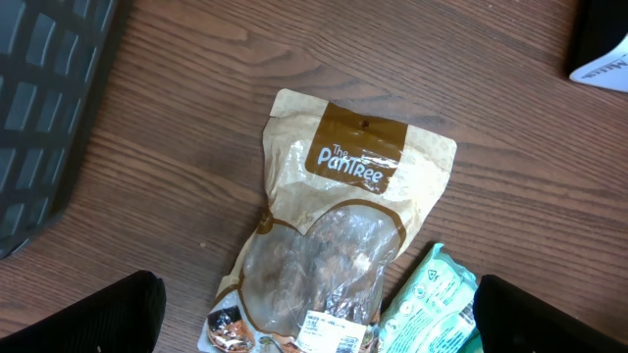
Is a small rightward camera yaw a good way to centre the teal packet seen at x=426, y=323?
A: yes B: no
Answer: A
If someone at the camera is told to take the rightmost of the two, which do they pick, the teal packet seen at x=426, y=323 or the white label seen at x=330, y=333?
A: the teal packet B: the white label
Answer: A
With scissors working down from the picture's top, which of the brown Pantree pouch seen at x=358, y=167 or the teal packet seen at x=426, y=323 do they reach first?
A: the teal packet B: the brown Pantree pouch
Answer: B
